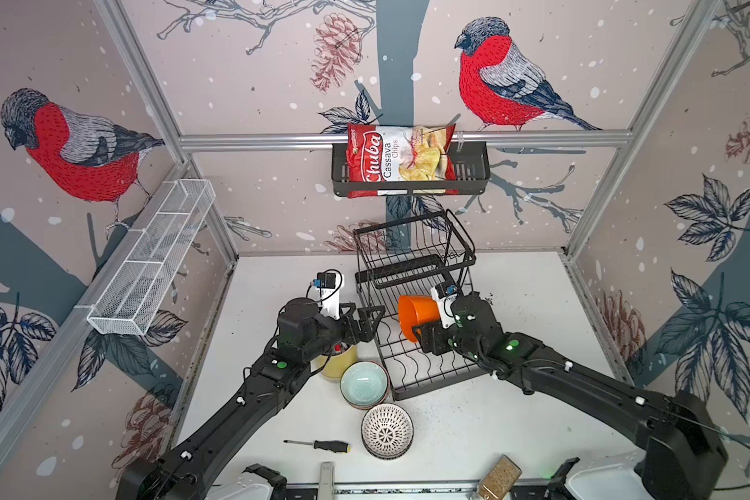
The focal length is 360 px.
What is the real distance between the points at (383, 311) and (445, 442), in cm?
36.2
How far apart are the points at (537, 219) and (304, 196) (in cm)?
76.8
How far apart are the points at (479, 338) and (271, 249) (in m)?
0.886
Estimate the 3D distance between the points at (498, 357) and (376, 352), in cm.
43.1
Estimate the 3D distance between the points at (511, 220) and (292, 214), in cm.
72.9
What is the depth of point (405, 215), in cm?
117.2
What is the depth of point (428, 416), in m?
0.877
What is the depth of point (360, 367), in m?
0.886
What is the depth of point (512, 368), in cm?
57.2
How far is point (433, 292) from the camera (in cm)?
74.6
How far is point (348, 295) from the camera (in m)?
1.120
